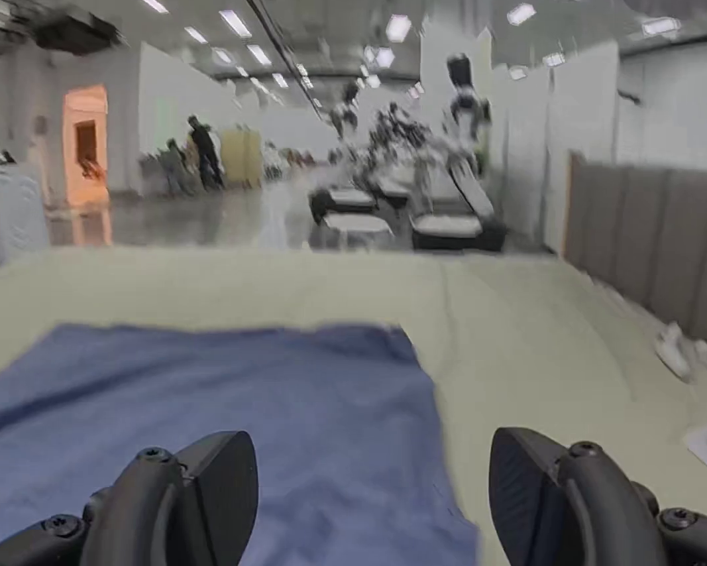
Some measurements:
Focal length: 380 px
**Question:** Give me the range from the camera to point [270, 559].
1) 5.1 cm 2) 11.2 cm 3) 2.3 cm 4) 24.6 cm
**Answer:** 4

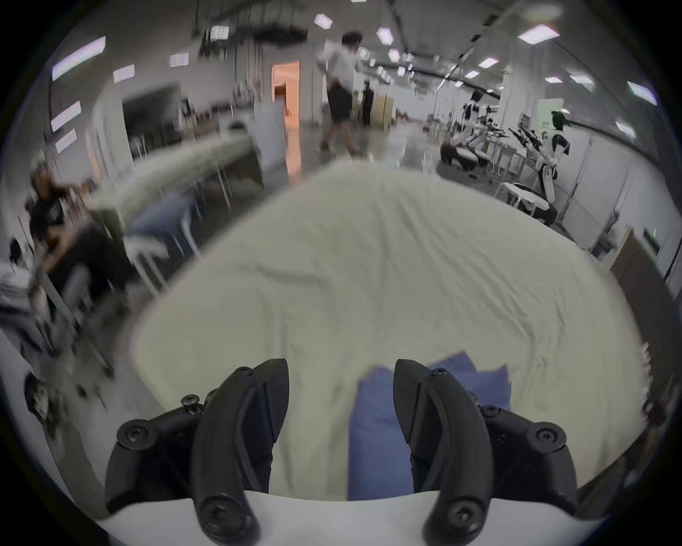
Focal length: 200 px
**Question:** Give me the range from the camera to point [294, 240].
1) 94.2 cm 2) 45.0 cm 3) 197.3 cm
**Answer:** 2

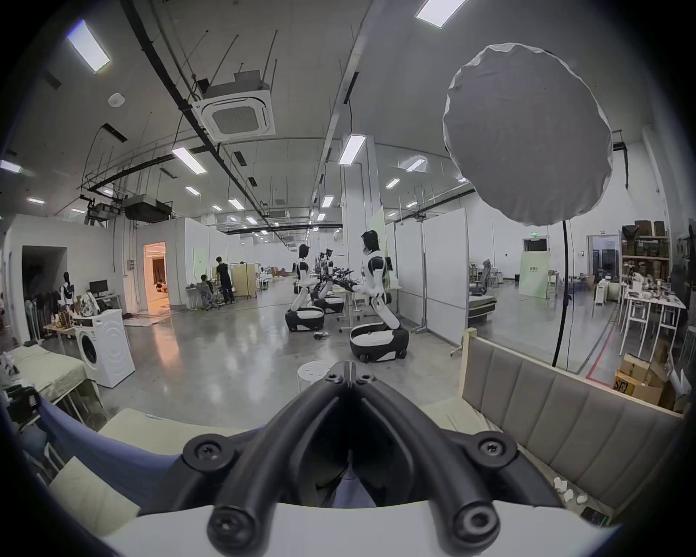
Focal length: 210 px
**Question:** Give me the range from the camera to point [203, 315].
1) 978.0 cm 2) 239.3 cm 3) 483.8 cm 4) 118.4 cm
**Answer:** 3

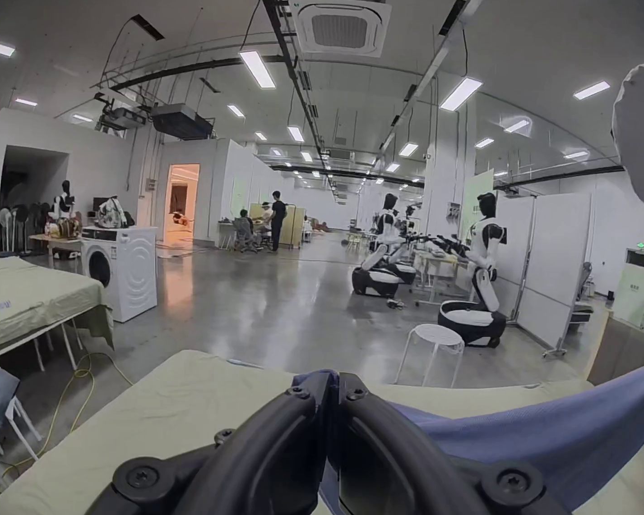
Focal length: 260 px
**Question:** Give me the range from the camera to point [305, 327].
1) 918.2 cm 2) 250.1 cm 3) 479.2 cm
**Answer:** 2

